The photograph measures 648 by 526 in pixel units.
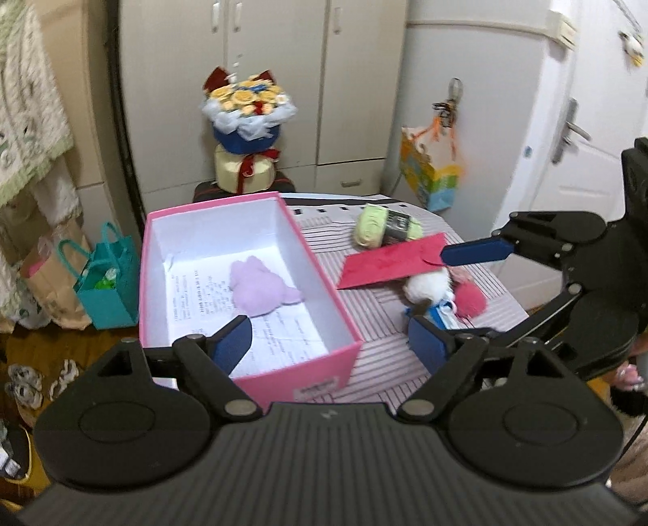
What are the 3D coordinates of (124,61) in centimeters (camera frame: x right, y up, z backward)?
(-63.4, 59.0, -64.9)

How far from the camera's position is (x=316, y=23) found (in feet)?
2.75

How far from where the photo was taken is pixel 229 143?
777 millimetres

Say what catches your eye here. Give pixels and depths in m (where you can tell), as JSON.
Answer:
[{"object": "pink pompom", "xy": [470, 300], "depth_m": 0.434}, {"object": "printed paper sheet", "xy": [284, 336], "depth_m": 0.388}, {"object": "cabinet doors", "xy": [284, 81]}, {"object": "striped cloth", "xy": [381, 356], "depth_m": 0.383}, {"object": "red envelope", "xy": [389, 265], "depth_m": 0.464}, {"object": "pink box", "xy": [259, 376], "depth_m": 0.231}]

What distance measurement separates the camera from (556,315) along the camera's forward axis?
12.0 cm

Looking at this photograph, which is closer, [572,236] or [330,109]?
[572,236]

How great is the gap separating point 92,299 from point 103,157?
0.55 m

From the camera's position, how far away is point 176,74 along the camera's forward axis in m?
0.76

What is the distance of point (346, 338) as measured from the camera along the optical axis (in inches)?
12.09

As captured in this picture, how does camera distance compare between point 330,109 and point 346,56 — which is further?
point 330,109

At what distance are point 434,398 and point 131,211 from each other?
1451 millimetres

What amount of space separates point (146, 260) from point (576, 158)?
121.1 cm

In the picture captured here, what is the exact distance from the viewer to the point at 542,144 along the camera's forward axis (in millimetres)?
676

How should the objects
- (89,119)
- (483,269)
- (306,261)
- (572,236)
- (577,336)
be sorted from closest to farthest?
(577,336), (572,236), (306,261), (483,269), (89,119)

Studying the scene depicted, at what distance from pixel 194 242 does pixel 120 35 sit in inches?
31.25

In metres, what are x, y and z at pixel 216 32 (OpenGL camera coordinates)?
(-0.352, 0.690, -0.734)

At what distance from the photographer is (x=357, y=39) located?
3.049ft

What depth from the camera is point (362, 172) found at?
4.394 ft
